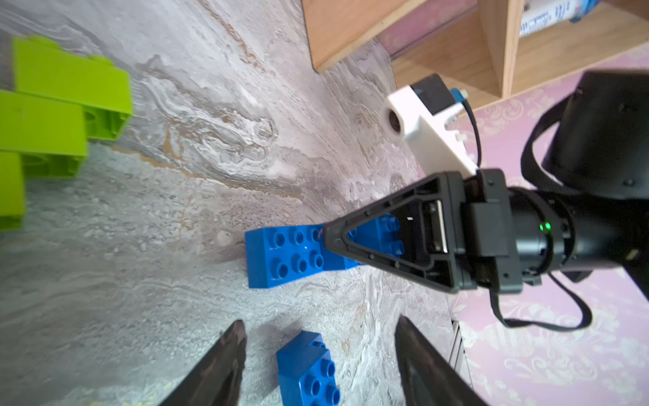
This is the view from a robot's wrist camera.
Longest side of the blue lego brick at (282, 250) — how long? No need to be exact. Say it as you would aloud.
Five centimetres
